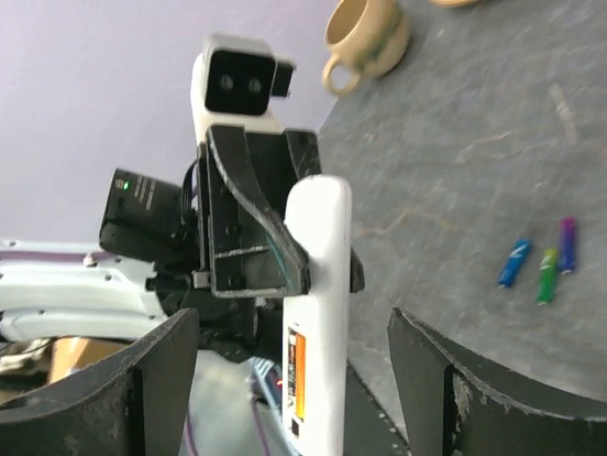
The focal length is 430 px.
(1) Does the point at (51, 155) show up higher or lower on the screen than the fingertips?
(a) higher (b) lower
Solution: (a) higher
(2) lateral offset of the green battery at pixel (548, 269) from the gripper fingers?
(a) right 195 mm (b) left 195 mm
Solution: (a) right 195 mm
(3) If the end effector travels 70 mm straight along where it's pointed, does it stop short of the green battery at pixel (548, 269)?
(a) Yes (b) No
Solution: (a) Yes
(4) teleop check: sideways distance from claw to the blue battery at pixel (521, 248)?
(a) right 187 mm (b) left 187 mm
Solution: (a) right 187 mm
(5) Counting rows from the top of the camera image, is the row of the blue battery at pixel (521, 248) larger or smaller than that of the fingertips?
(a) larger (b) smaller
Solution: (b) smaller
